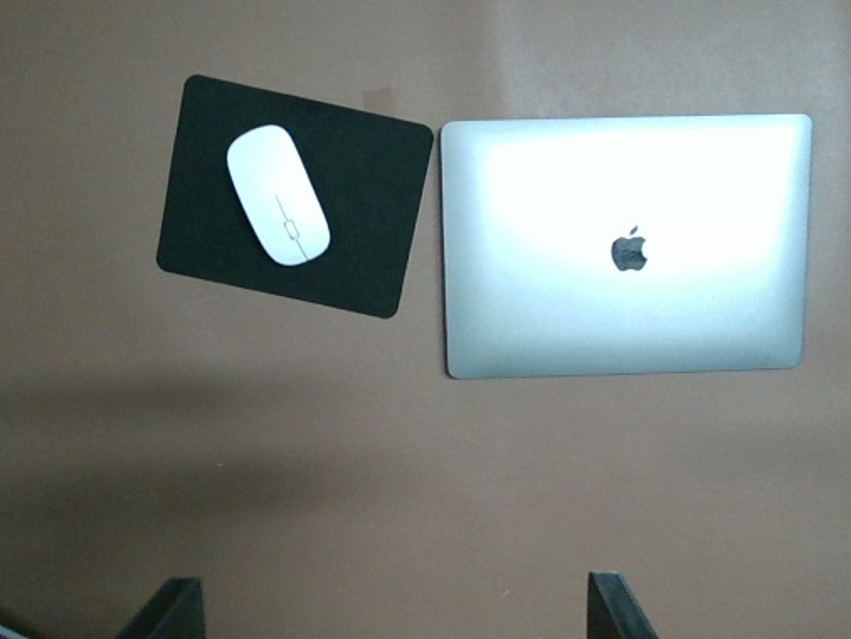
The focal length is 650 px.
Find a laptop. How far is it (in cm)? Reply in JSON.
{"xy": [616, 244], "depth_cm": 53.5}
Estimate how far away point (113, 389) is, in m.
0.550
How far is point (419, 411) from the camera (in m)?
0.557
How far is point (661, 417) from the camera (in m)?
0.561
